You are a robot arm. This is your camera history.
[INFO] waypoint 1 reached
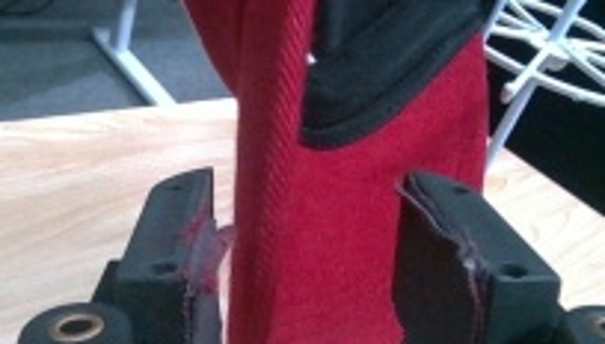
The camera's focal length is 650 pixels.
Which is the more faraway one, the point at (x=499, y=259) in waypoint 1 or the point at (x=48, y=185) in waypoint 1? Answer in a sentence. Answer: The point at (x=48, y=185) in waypoint 1 is further.
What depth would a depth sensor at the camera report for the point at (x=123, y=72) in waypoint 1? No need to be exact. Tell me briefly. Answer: 185 cm, roughly.
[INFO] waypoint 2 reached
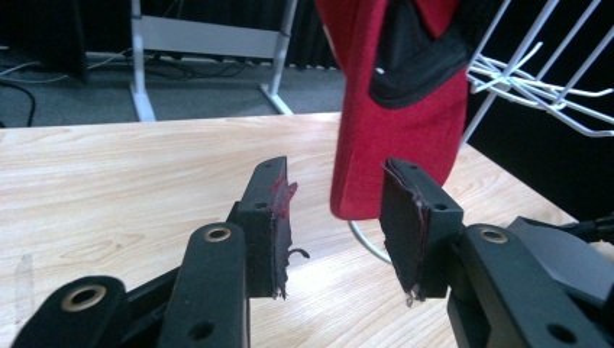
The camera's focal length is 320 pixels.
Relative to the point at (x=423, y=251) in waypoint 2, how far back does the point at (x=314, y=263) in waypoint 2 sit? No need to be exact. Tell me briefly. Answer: 24 cm.
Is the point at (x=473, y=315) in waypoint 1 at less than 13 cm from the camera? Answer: yes
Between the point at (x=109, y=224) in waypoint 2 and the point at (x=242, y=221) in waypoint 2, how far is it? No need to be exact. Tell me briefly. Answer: About 27 cm apart.
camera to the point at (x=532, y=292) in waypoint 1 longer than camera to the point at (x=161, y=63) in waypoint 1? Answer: no
